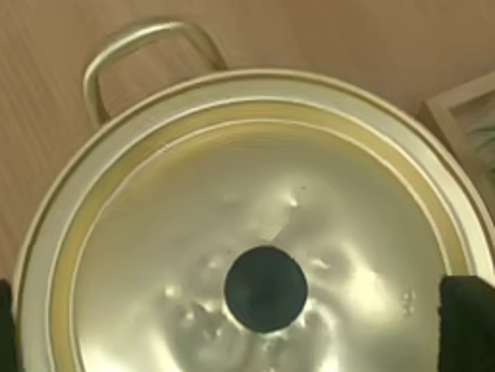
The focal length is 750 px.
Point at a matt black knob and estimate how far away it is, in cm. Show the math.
Location: (268, 288)
Endpoints: (235, 259), (295, 319)
Span in the image = √((295 - 235)² + (319 - 259)²) = 85 px
Physical span ≈ 2.8 cm
Distance = focal length · physical span / span in the image = 750 · 2.8 / 85 = 24.7 cm
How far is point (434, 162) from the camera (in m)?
0.278
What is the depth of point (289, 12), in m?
0.380
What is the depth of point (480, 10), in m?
0.386
